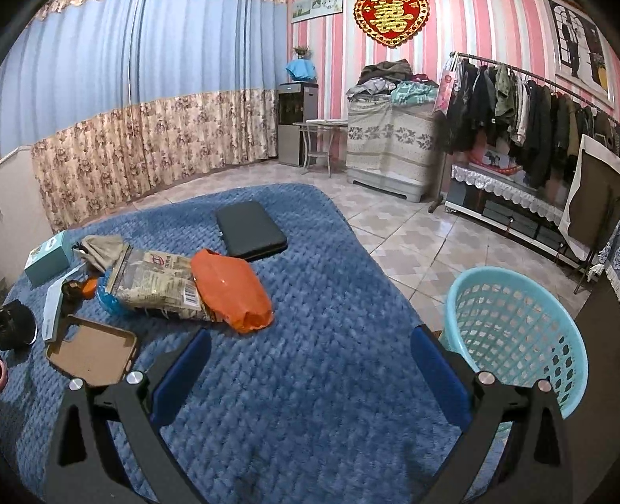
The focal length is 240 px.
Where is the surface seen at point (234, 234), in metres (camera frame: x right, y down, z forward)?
(-0.109, -0.025, 0.339)

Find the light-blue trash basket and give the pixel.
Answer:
[518,332]

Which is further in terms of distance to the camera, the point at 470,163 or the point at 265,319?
the point at 470,163

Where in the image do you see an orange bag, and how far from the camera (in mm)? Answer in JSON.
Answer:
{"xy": [230, 290], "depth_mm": 240}

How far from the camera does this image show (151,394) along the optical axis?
54 mm

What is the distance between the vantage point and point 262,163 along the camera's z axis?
2.919 metres

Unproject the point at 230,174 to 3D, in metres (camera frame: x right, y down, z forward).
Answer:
(-0.900, -0.885, 2.563)

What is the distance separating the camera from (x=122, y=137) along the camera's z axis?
1.568 m

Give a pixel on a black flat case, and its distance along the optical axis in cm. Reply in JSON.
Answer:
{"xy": [249, 229], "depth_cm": 35.0}

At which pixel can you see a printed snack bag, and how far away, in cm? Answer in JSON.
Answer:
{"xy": [158, 286], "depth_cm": 20.9}

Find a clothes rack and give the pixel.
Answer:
(546, 114)

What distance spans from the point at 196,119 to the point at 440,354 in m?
2.802

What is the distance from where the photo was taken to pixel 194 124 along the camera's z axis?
2.122 meters

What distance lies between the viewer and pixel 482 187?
4.964ft

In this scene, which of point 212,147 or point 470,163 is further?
point 212,147

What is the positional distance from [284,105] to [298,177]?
40.98 inches

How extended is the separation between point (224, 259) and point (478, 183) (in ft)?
6.469

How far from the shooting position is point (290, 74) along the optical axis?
2329 millimetres

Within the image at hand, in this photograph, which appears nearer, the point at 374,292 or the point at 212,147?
the point at 374,292

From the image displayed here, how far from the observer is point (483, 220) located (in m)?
1.586

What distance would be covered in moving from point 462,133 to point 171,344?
1961 millimetres

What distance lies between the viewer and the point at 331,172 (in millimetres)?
2590
